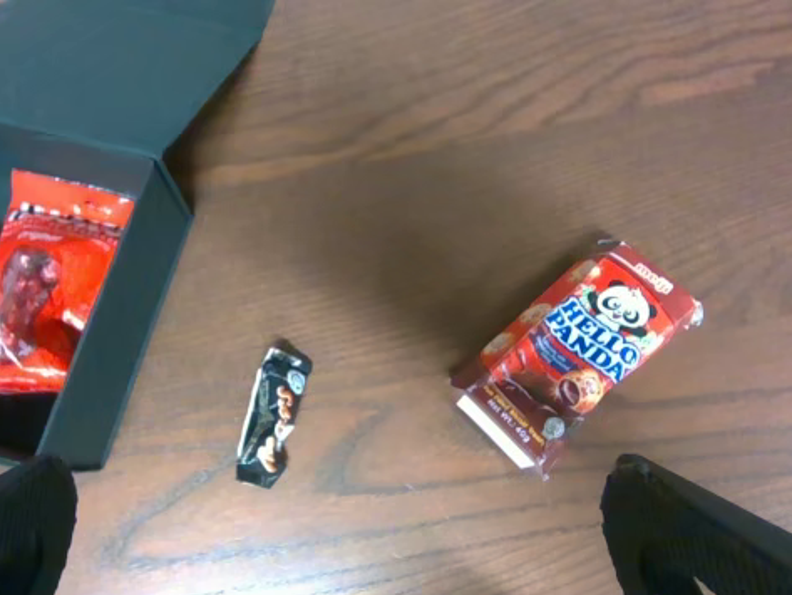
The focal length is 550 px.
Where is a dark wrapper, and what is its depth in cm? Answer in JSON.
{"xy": [283, 371], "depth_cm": 34.0}
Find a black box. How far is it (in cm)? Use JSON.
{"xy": [61, 89], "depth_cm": 33.6}
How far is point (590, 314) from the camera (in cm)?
32.4
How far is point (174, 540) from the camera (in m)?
0.33
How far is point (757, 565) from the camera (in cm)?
6.2
